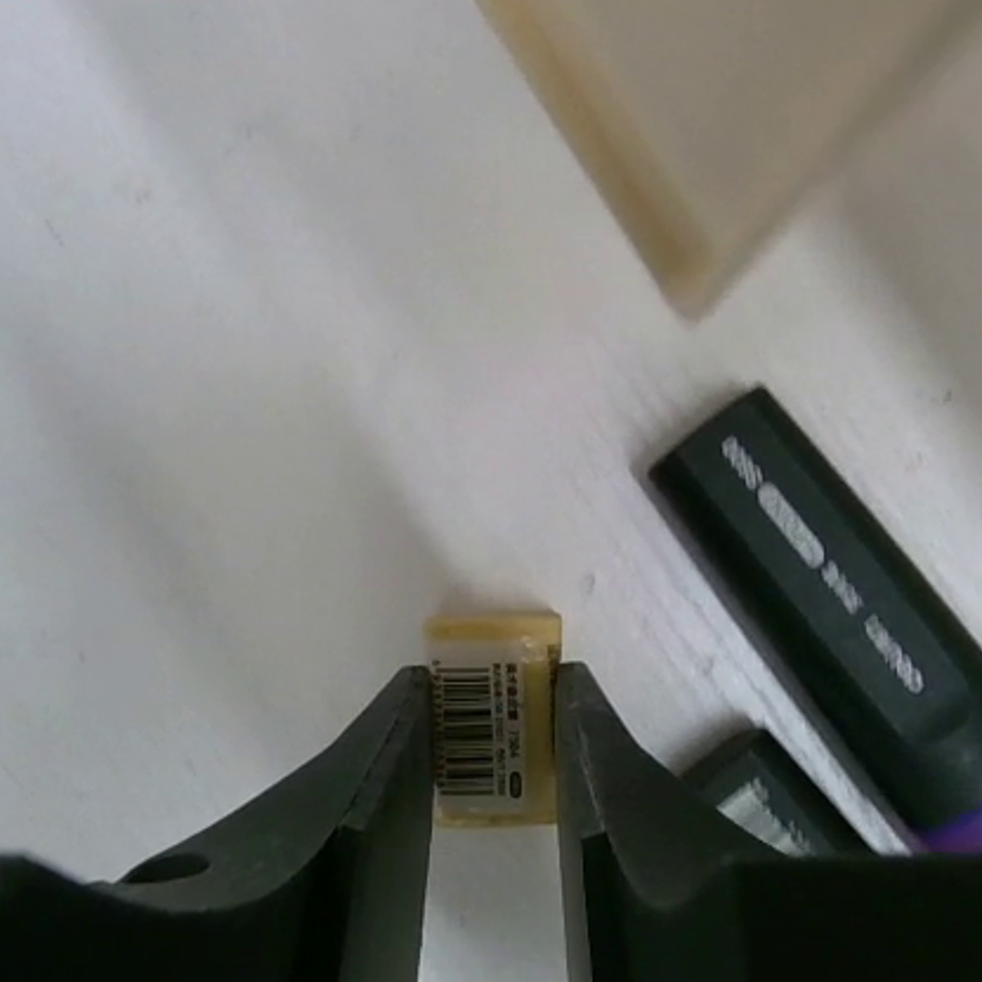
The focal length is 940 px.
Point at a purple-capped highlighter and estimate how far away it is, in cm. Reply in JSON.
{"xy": [827, 596], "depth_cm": 14.4}
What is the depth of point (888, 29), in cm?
15.3
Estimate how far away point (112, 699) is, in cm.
15.6
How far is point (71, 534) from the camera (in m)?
0.15
